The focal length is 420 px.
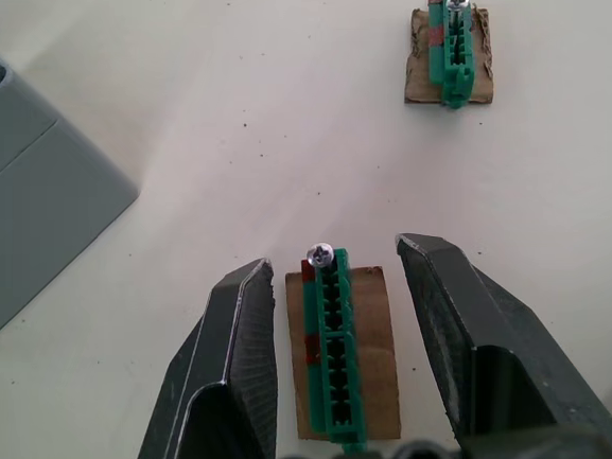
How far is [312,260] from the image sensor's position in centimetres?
9.5

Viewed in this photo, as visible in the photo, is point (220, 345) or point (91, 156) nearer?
point (220, 345)

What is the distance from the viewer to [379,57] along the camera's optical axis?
130mm

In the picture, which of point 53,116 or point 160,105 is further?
point 160,105

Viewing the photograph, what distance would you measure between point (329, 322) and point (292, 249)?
27 mm

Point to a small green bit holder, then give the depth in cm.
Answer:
[330, 348], 8.7 cm

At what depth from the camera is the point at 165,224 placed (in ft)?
0.39

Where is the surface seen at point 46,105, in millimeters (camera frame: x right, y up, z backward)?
(-60, 29, -95)

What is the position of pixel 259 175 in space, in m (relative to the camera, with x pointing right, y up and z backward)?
(-0.013, 0.015, -0.120)

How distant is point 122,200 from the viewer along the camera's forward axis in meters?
0.12

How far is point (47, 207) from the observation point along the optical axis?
109 mm

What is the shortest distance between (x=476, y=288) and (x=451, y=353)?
0.038ft

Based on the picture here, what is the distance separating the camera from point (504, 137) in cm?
11.5

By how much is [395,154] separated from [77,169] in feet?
0.28

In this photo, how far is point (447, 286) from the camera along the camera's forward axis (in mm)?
71

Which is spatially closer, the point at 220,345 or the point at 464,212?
the point at 220,345

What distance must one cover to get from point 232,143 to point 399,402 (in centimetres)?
8.4

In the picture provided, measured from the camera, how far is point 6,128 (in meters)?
0.09
